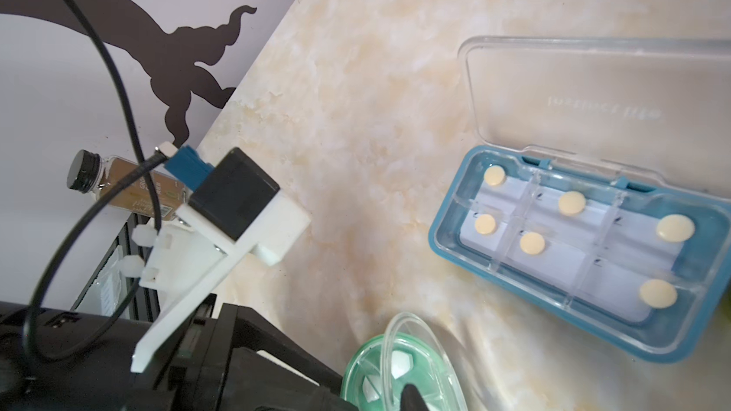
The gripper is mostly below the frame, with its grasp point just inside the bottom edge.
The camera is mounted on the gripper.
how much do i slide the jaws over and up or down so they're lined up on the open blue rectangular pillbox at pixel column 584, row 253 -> right 10.6 centimetres; up 1.9 centimetres
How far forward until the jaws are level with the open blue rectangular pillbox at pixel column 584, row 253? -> 6.3 centimetres
